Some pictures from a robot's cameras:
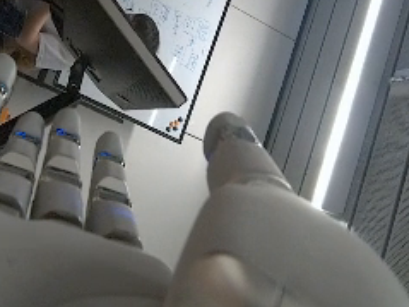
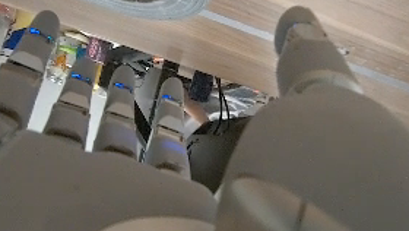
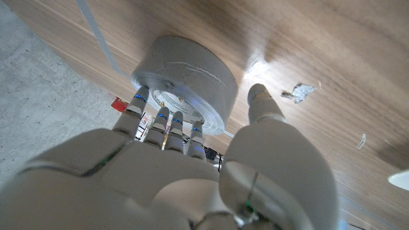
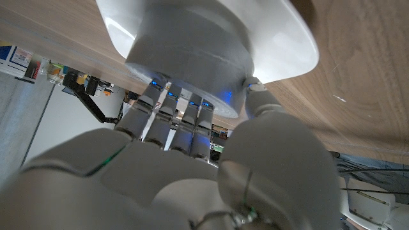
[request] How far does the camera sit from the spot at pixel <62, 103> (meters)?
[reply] 1.84
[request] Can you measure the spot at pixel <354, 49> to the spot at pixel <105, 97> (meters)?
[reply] 2.53
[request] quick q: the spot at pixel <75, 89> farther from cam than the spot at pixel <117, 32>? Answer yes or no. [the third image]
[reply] yes
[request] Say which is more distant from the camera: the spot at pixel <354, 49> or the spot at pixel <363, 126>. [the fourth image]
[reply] spot at pixel <363, 126>
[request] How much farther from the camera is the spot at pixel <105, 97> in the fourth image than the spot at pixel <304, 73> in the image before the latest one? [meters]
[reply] 1.98
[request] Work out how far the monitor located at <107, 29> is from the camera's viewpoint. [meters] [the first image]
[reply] 0.69
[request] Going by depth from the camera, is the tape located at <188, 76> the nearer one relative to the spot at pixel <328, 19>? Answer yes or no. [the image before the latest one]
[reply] no
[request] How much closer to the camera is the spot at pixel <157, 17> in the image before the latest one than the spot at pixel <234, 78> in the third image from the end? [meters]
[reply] 0.46
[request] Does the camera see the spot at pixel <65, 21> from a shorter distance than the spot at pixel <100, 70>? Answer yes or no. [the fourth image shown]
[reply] yes
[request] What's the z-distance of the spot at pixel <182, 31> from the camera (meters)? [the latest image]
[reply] 0.09
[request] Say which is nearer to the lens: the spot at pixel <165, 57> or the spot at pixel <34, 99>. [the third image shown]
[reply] spot at pixel <165, 57>
